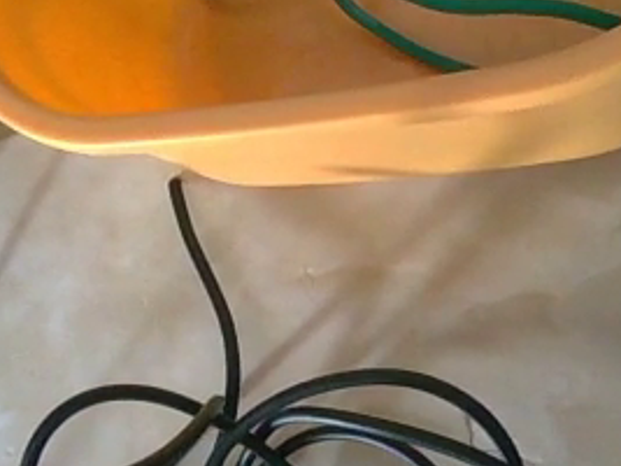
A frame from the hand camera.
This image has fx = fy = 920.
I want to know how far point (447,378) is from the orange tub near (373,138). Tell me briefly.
Straight line: 6.3 centimeters.
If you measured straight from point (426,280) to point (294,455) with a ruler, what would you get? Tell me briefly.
About 4.8 centimeters.
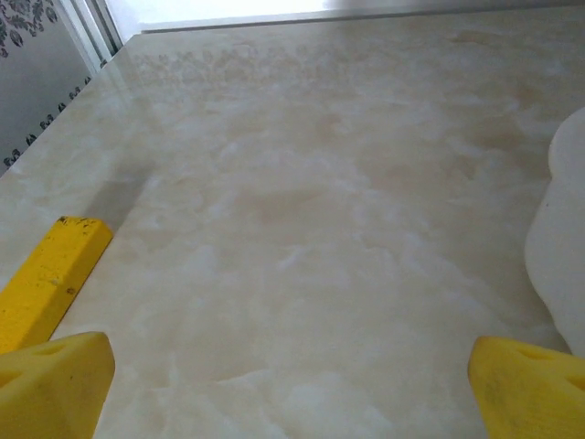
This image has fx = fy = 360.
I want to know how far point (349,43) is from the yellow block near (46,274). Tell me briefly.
Straight line: 31.4 centimeters.
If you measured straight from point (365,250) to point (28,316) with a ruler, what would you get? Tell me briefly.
About 16.5 centimeters.
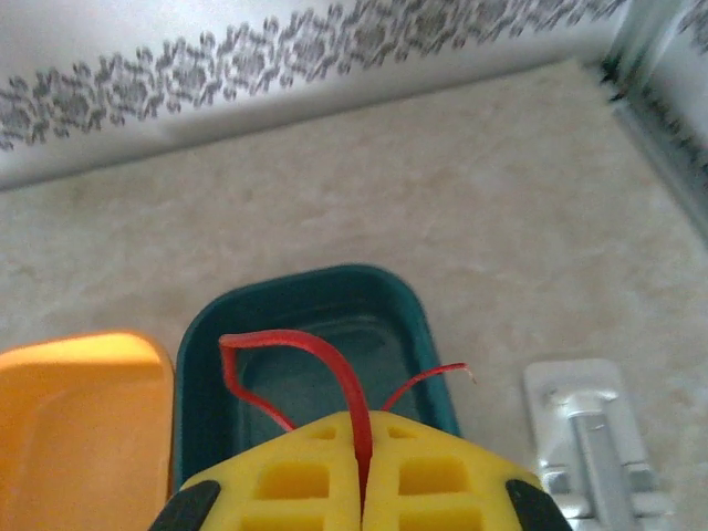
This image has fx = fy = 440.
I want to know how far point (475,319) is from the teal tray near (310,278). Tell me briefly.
Straight line: 13.5 centimeters.
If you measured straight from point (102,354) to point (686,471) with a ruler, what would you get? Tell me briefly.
About 40.6 centimeters.
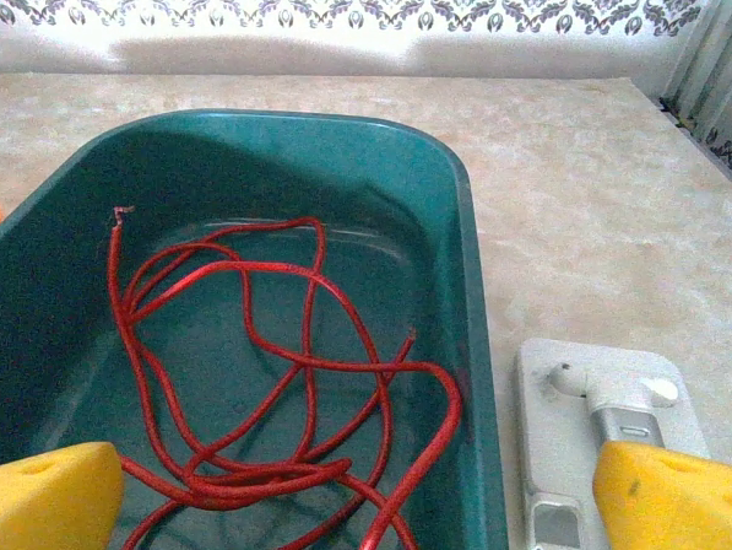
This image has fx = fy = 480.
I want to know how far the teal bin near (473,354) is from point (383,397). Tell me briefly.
Straight line: 6.6 centimeters.
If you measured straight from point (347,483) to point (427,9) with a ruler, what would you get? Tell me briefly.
About 39.7 centimeters.
